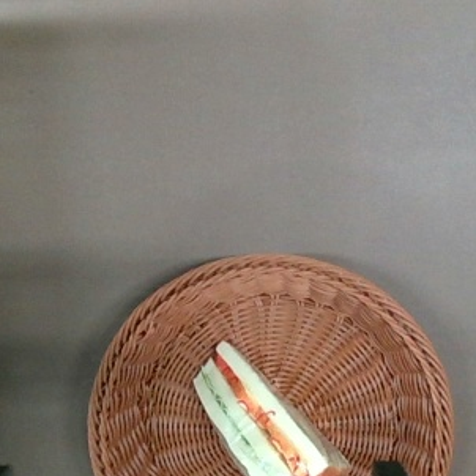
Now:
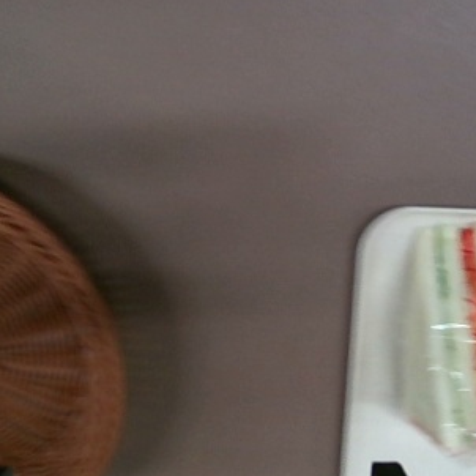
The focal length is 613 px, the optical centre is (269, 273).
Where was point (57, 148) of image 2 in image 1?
[397, 252]
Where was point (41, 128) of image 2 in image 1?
[386, 236]
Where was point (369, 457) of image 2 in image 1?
out of view
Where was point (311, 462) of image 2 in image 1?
out of view
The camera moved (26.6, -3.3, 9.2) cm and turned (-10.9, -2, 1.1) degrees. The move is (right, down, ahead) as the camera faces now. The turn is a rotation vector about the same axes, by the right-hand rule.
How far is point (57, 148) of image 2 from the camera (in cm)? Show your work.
Match in image 1: (397, 252)
Lens distortion: small
Corrected for the turn = (397, 252) rotated by (10.9, 2, -1.1) degrees = (422, 130)
Disparity in x = 422 - 57 = 365 px
Pixels from centre = 422 - 269 = 153 px
Depth = (focal length * move right - pixels from centre * move ahead) / disparity = (613 * 26.6 - 153 * 9.2) / 365 = (16305.8 - 1407.6) / 365 = 14898.2 / 365 = 40.8 cm
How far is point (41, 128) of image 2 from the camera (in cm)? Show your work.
Match in image 1: (386, 236)
Lens distortion: small
Corrected for the turn = (386, 236) rotated by (10.9, 2, -1.1) degrees = (410, 113)
Disparity in x = 410 - 41 = 369 px
Pixels from centre = 410 - 269 = 141 px
Depth = (focal length * move right - pixels from centre * move ahead) / disparity = (613 * 26.6 - 141 * 9.2) / 369 = (16305.8 - 1297.2) / 369 = 15008.6 / 369 = 40.7 cm
